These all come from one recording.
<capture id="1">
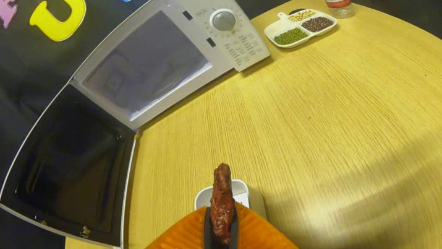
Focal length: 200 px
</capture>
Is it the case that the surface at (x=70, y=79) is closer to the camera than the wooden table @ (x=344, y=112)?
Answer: No.
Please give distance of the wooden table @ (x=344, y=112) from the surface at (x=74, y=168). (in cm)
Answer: Approx. 44.2 cm.
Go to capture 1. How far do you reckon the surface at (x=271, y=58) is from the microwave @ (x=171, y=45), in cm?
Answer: Approx. 20.0 cm.
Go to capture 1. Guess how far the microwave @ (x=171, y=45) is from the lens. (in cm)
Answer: Approx. 36.3 cm.
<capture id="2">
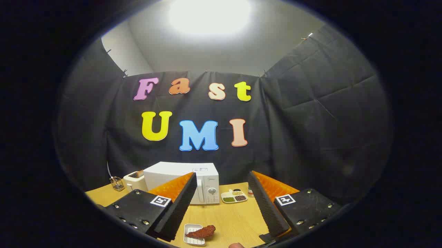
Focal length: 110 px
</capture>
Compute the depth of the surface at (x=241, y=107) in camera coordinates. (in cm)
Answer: Approx. 112.6 cm.
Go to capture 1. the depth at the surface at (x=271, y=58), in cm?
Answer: Approx. 37.9 cm.
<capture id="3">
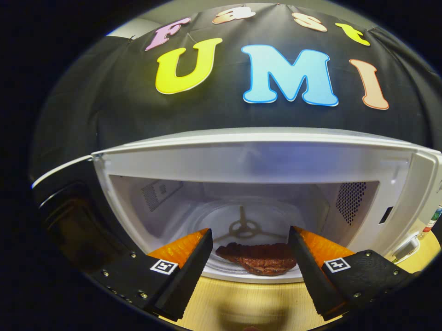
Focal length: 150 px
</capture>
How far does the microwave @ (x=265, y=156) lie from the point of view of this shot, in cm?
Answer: Approx. 7.4 cm.
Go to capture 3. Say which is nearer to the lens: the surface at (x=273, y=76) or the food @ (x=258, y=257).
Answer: The food @ (x=258, y=257).
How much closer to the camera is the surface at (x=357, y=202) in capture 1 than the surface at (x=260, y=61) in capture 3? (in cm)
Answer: 24.1 cm.
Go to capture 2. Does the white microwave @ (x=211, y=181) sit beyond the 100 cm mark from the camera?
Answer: No.
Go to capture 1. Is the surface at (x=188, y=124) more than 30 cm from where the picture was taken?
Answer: Yes.
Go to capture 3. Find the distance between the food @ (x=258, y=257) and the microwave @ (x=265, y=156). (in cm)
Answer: Approx. 16.9 cm.
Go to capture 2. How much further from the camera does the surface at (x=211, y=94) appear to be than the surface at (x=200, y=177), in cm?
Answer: Approx. 61.2 cm.
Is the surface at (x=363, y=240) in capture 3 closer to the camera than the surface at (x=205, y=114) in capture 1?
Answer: Yes.
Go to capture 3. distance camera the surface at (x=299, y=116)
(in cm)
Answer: Approx. 42.2 cm.
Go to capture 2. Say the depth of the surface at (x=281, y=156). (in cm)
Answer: Approx. 76.6 cm.
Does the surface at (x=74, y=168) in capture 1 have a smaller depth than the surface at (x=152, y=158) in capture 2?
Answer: Yes.
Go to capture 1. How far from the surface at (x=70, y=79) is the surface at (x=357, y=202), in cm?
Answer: Approx. 54.7 cm.
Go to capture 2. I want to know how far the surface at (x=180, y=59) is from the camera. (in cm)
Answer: Approx. 202.8 cm.
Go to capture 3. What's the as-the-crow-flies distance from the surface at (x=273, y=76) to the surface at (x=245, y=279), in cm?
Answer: Approx. 60.8 cm.
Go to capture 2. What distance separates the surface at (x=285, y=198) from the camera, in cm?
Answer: Approx. 6.9 cm.
